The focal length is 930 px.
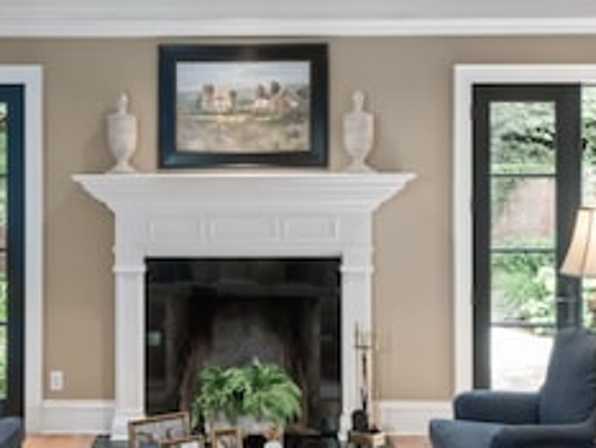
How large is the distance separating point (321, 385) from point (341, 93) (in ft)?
5.72

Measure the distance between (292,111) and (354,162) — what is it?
0.49 meters

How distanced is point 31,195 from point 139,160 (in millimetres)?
686

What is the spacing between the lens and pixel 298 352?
5.61 meters

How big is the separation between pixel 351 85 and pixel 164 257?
1.52 meters

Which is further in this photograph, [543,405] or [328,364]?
[328,364]

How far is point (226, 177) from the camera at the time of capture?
17.8 feet

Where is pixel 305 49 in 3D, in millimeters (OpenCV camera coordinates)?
(38, -1047, 5574)

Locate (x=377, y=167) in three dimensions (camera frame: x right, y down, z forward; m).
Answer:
(0.47, -0.34, 5.66)

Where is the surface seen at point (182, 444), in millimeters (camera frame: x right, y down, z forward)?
(-453, 854, 3611)

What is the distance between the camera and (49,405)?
5581 mm

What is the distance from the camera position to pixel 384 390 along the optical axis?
5.69m

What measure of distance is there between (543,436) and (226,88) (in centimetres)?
292

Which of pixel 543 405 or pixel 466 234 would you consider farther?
pixel 466 234

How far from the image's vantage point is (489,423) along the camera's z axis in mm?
4236

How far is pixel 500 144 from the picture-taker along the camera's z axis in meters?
5.72

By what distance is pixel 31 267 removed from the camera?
550cm

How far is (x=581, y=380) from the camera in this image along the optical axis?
390cm

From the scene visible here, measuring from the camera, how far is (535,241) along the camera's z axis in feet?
18.8

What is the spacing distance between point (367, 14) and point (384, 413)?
2.39m
